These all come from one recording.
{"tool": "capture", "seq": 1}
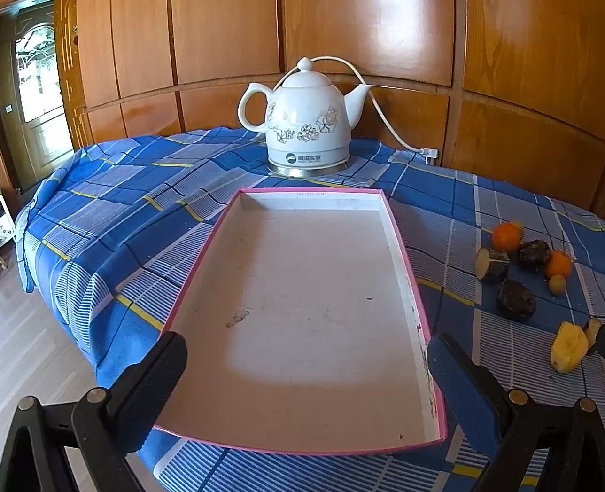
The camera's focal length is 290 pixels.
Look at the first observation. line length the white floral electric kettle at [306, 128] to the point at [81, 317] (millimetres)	406
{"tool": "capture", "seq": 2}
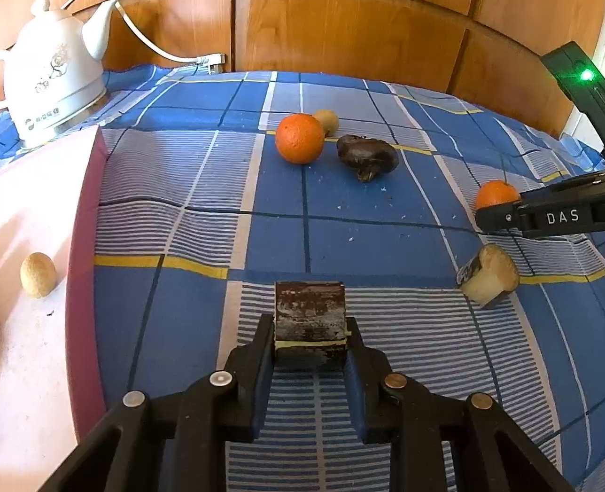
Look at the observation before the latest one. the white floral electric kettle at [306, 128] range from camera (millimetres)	424
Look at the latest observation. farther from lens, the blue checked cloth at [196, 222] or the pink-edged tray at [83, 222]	blue checked cloth
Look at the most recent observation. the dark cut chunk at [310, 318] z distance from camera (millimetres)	98
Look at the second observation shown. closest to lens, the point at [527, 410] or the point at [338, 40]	point at [527, 410]
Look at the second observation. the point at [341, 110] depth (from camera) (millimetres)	300
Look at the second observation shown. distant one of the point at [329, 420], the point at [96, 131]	point at [96, 131]
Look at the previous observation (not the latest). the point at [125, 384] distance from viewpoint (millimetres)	68
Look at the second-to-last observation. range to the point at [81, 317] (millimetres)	243
